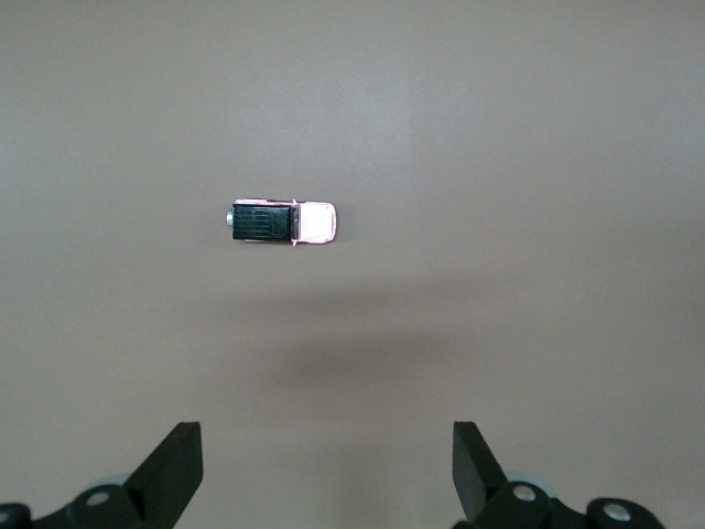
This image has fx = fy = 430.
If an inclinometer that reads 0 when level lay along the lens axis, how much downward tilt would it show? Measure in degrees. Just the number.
81
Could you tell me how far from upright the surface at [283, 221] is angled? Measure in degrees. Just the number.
82
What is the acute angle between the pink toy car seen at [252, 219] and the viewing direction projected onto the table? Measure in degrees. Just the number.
89
